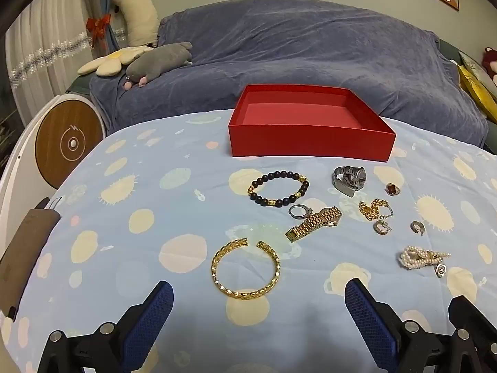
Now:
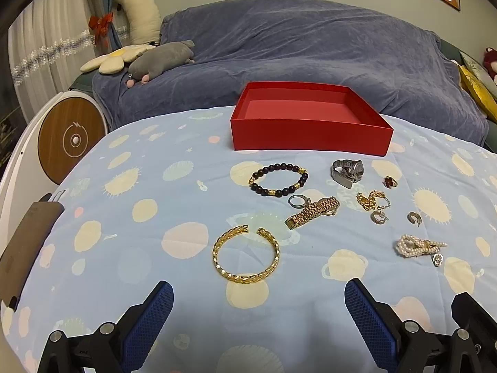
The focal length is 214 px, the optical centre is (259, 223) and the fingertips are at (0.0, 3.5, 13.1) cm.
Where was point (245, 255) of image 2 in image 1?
[244, 270]
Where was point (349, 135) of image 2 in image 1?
[351, 140]
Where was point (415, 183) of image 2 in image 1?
[418, 189]
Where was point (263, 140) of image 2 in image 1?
[262, 146]
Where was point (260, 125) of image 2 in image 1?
[259, 131]
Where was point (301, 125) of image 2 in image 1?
[302, 131]
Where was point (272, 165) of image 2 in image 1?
[271, 173]
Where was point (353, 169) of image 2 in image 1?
[356, 176]
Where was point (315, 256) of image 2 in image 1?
[317, 270]
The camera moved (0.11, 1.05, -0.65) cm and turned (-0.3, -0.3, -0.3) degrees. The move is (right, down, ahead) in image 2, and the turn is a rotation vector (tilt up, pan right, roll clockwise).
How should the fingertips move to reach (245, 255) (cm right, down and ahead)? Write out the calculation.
In image 1: (244, 270)
Lens distortion: small
Corrected for the turn = (244, 270) rotated by (0.3, 0.3, 0.3) degrees = (245, 269)
Parallax in y = 269 - 255 = 14 px
Pixels from centre = 269 - 223 = 46 px
Depth = (focal length * move down - pixels from centre * move ahead) / parallax = (214 * 1.05 - 46 * (-0.65)) / 14 = (224.7 - (-29.9)) / 14 = 254.6 / 14 = 18.2 cm
Right of the camera = (x - centre x) * depth / focal length = (245 - 259) * 18.2 / 214 = -1.2 cm
Down from the camera = (y - centre y) * depth / focal length = (255 - 223) * 18.2 / 214 = 2.7 cm
Offset = (right, down, depth) - fingertips = (-1.2, 2.7, 18.2) - (0.0, 3.5, 13.1) = (-1.2, -0.8, 5.1) cm
Is that point where the fingertips would close? no
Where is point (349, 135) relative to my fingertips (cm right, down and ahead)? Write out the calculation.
In image 1: (351, 140)
Lens distortion: too large to triangulate
Estimated depth: about 27.0 cm
Right of the camera: about 12.9 cm
Down from the camera: about -12.8 cm
Offset = (right, down, depth) - fingertips = (12.9, -12.8, 27.0) - (0.0, 3.5, 13.1) = (12.9, -16.3, 13.9) cm
Is that point where the fingertips would close? no
